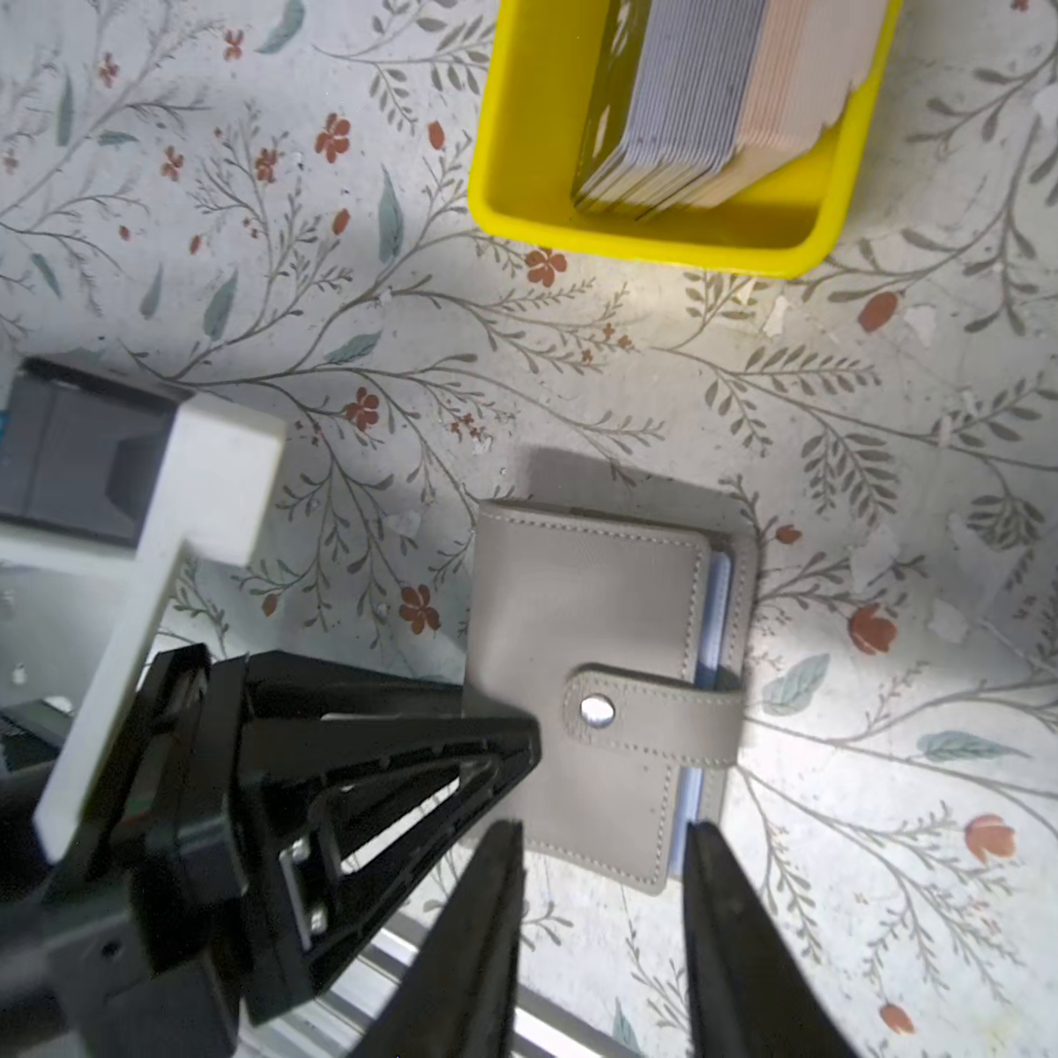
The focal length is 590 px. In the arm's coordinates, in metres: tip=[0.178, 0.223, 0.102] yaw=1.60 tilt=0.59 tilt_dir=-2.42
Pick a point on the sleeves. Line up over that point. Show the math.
Sleeves: pixel (717, 624)
Spot straight below the gripper: (707, 703)
Gap right in the picture ≈ 0.003 m
Gap up in the picture ≈ 0.020 m
Picture right, in the arm's axes = (cos(yaw), sin(yaw)) = (cos(1.60), sin(1.60)) = (-0.029, 1.000)
Picture up, in the arm's axes = (-sin(yaw), cos(yaw)) = (-1.000, -0.029)
Move = gap right × picture right + gap up × picture up = 0.003 × (-0.029, 1.000) + 0.020 × (-1.000, -0.029) = (-0.020, 0.002) m
Target = tip + move = (0.178, 0.223) + (-0.020, 0.002) = (0.158, 0.225) m
Length of the move = √((-0.020)² + 0.002²) = 0.02010 m
Lined up before the move (within 0.02 m)? 0.02010 ≥ 0.02, so no
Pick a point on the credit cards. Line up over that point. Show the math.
Credit cards: pixel (703, 93)
Spot straight below the gripper: (707, 703)
Gap right in the picture ≈ 0.007 m
Gap up in the picture ≈ 0.135 m
Picture right, in the arm's axes = (cos(yaw), sin(yaw)) = (cos(1.60), sin(1.60)) = (-0.029, 1.000)
Picture up, in the arm's axes = (-sin(yaw), cos(yaw)) = (-1.000, -0.029)
Move = gap right × picture right + gap up × picture up = 0.007 × (-0.029, 1.000) + 0.135 × (-1.000, -0.029) = (-0.135, 0.003) m
Target = tip + move = (0.178, 0.223) + (-0.135, 0.003) = (0.043, 0.226) m
Length of the move = √((-0.135)² + 0.003²) = 0.135 m
Lined up before the move (within 0.02 m)? 0.135 ≥ 0.02, so no
